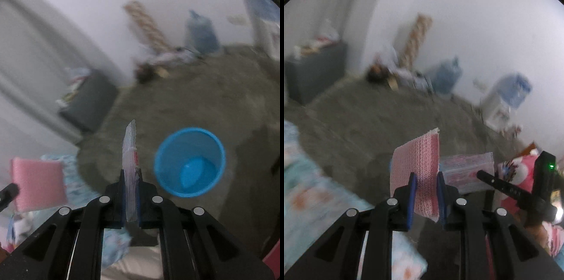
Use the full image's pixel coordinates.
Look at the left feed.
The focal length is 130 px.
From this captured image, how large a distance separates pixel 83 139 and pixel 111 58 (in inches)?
36.27

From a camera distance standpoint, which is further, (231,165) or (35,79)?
(35,79)

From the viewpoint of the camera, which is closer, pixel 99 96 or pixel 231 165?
pixel 231 165

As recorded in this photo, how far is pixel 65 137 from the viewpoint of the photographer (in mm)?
1252

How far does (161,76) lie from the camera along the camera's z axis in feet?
3.75

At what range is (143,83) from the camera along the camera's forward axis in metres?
1.25

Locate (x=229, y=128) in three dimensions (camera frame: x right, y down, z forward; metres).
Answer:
(0.463, -0.061, 0.574)

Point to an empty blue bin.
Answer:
(189, 161)

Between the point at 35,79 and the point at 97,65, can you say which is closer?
the point at 35,79

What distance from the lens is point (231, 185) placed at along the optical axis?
0.45 m

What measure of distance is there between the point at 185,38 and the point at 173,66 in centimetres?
36.0

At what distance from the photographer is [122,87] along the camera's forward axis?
1423 mm

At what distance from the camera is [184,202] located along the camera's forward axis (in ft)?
1.76

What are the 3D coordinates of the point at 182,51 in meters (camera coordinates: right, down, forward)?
(0.418, -0.842, 1.018)

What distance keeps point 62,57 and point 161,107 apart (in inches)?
48.90

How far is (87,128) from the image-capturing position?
1.18 metres

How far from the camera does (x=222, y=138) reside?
1.879 feet

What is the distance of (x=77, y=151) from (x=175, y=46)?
5.097 ft
